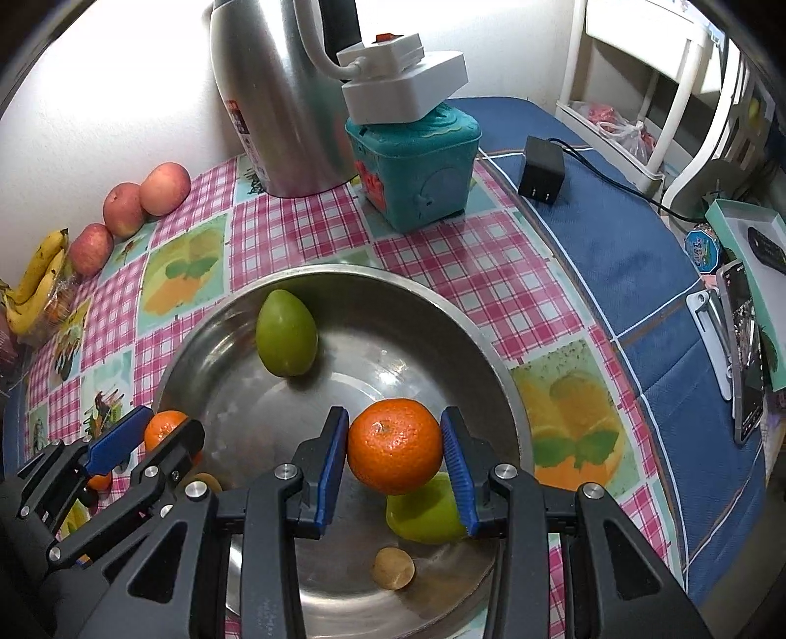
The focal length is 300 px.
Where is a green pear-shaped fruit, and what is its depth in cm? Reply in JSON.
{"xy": [285, 339], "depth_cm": 16.5}
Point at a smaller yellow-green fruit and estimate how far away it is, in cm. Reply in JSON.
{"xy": [424, 512], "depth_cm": 12.3}
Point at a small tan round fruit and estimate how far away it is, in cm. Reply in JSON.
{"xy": [394, 568], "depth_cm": 12.1}
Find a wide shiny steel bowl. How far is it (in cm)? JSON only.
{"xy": [495, 374], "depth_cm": 14.8}
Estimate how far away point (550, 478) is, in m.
0.150
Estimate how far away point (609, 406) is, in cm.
16.2
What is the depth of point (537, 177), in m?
0.217
